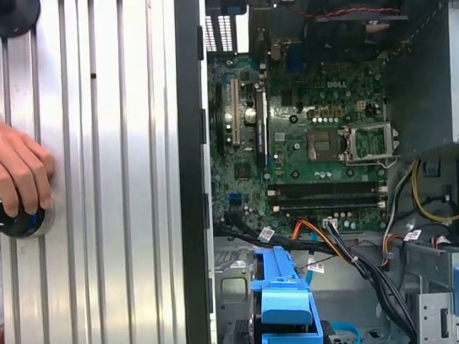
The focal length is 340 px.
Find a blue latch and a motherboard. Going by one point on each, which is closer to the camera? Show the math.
Blue latch: at (286, 292), depth ~ 12.7 cm
Motherboard: at (303, 141), depth ~ 45.6 cm
Compare the depths: 12.7 < 45.6
Closer to the camera: blue latch
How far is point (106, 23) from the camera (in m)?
0.466
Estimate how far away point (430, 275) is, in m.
0.354
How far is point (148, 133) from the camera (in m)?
0.468
